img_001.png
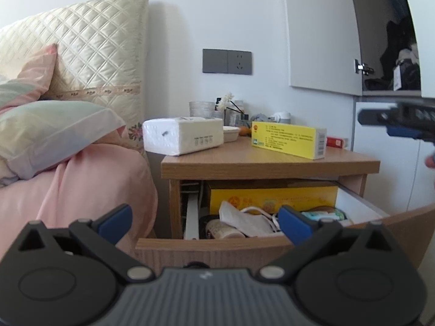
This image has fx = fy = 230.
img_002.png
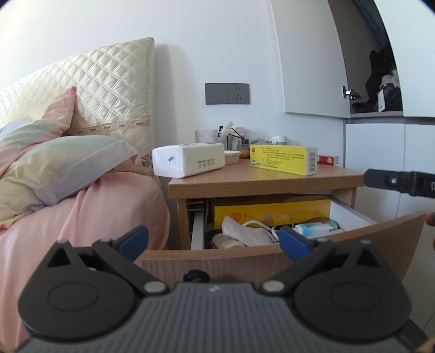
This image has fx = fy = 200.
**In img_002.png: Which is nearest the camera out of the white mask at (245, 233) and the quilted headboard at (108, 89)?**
white mask

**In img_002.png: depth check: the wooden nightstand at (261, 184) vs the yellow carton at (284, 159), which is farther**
yellow carton

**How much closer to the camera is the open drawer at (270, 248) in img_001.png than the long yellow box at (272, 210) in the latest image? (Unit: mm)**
224

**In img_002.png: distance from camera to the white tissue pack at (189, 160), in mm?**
365

